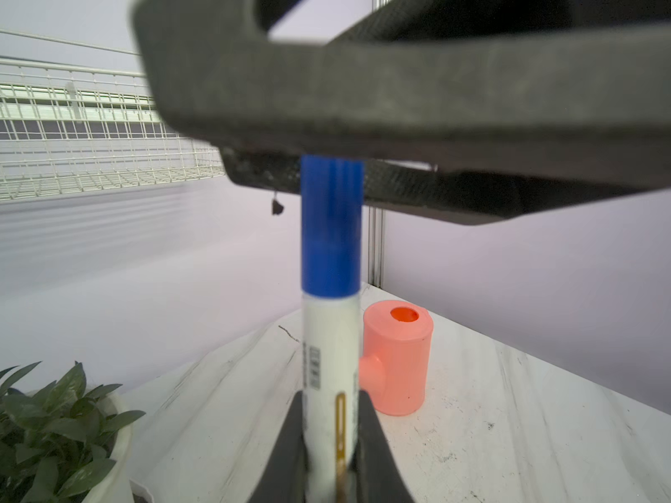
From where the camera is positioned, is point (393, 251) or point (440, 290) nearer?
point (440, 290)

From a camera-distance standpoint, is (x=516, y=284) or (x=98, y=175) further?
(x=516, y=284)

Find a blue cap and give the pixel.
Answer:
(331, 226)

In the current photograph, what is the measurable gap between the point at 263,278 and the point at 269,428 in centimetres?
25.7

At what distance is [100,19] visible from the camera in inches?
12.79

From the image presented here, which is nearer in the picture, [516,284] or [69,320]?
[69,320]

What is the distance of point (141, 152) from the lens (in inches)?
14.74

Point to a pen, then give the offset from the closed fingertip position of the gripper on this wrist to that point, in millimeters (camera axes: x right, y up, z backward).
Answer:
[331, 370], offset (1, 26, 34)

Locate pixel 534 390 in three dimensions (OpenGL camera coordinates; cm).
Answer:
(30.0, -19.6, -43.0)

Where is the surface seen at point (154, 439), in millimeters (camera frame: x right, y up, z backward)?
(-232, -225, -363)

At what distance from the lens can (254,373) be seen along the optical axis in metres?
0.466

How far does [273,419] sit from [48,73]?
462mm

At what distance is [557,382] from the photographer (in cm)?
44.5

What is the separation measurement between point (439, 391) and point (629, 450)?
21.8 cm

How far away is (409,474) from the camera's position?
12.80 inches

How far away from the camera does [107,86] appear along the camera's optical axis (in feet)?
1.085

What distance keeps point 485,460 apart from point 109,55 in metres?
0.639

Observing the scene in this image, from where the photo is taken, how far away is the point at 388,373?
1.221 ft

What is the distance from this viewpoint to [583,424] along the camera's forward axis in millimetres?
380
